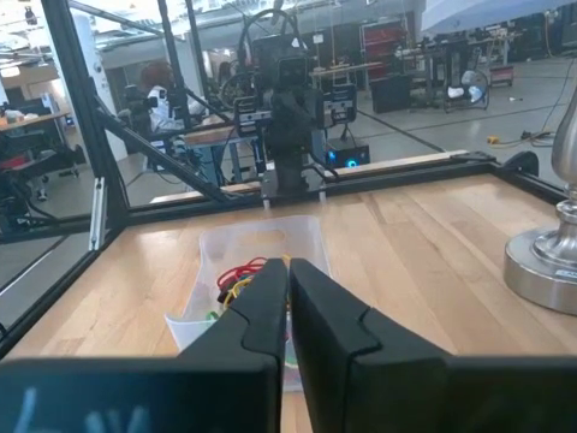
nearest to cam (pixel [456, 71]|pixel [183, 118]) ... pixel [183, 118]
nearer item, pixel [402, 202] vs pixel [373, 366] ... pixel [373, 366]
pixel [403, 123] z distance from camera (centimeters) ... 400
